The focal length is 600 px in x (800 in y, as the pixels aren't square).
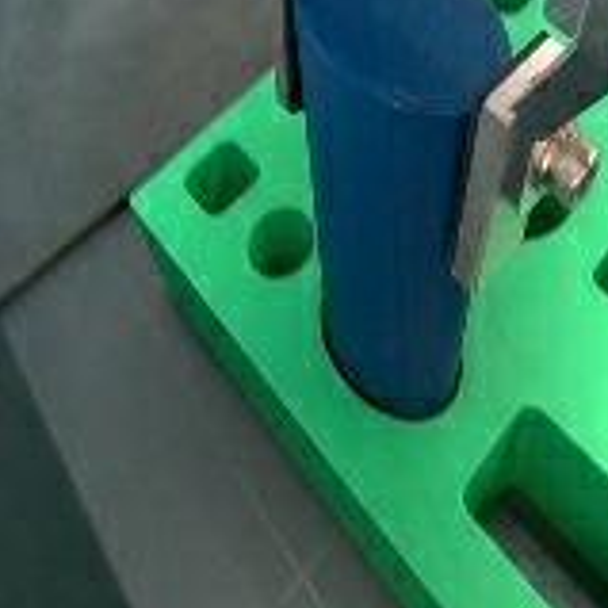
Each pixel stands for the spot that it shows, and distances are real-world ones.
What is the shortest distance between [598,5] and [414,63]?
3.8 cm

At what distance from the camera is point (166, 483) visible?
0.821ft

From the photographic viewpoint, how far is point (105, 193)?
31.7 cm

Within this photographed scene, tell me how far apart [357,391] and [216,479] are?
81mm

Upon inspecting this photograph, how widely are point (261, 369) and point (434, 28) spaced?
110 mm

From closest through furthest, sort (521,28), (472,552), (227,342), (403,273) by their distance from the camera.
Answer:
(403,273) < (472,552) < (227,342) < (521,28)

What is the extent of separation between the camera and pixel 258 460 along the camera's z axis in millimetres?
248

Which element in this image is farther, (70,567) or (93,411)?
(93,411)

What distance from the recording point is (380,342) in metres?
0.17

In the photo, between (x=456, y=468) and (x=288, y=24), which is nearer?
(x=288, y=24)

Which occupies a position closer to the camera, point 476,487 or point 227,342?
point 476,487

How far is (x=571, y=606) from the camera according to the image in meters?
0.20

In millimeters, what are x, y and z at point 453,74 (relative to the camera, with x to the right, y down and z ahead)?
(31, -36, 120)

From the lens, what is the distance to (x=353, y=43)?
0.407 ft

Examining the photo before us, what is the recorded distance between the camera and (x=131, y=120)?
321 mm

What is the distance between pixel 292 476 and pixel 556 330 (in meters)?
0.11

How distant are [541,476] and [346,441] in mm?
72

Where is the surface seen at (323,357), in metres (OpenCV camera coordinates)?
(0.007, 0.014, 0.206)

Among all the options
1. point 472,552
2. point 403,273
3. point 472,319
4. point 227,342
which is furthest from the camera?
point 227,342

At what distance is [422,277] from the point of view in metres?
0.15

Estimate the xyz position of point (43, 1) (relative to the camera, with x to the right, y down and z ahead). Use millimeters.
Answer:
(-129, -113, 302)

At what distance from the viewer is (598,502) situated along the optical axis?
182 mm

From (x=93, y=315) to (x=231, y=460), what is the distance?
95mm
